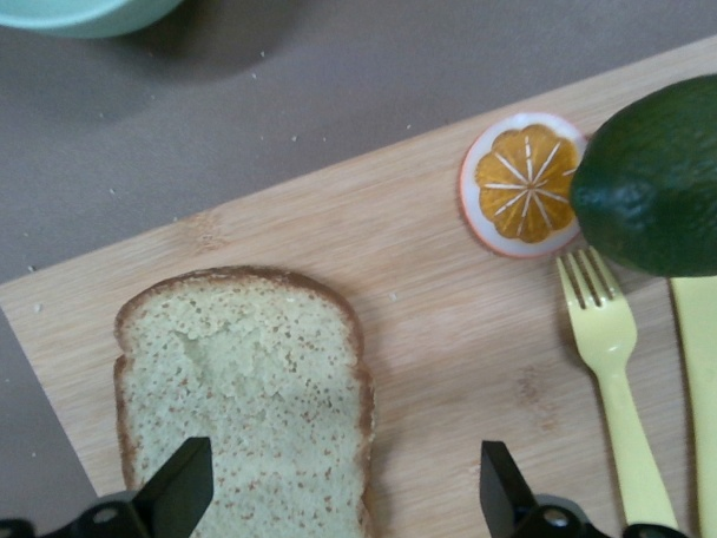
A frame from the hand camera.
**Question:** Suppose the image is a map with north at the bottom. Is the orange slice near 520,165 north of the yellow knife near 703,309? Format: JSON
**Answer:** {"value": "no"}

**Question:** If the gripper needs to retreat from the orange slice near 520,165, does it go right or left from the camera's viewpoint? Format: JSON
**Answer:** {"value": "left"}

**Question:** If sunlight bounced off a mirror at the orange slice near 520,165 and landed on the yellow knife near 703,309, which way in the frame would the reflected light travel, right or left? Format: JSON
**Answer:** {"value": "right"}

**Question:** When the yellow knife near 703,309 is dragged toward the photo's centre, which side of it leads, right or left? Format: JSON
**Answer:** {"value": "left"}

